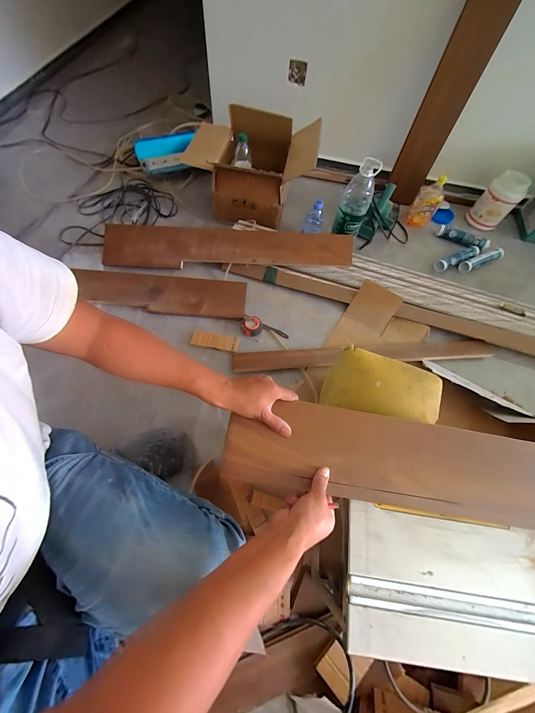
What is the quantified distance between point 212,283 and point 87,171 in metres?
0.82

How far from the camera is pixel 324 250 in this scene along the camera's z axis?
3.040 ft

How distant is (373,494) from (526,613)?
0.902ft

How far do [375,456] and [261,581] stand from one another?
27.6 centimetres

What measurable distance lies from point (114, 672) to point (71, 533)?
19.8 centimetres

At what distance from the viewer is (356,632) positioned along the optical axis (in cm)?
38.3

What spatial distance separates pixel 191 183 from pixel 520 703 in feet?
5.40

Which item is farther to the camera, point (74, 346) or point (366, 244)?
point (366, 244)

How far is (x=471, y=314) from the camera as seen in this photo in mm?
888

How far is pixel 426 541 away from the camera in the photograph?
437 mm

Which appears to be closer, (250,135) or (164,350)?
(164,350)

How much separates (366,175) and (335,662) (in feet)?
4.03

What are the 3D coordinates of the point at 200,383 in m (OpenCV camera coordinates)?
(-0.112, 0.044, 0.437)

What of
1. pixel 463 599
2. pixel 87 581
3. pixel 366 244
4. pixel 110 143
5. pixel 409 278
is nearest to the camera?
pixel 87 581

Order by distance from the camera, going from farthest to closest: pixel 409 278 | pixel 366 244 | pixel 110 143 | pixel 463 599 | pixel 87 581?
pixel 110 143 → pixel 366 244 → pixel 409 278 → pixel 463 599 → pixel 87 581

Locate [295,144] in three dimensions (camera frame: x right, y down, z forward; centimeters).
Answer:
(10.8, -81.1, 100.1)

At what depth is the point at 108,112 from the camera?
1392mm

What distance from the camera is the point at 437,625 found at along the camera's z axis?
0.39m

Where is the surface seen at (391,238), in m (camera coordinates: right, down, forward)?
(0.514, -0.490, 1.089)

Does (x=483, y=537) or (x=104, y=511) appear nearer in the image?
(x=104, y=511)

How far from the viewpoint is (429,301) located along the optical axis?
904 mm

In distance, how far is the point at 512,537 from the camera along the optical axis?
0.44m

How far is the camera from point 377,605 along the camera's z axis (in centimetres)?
39.8
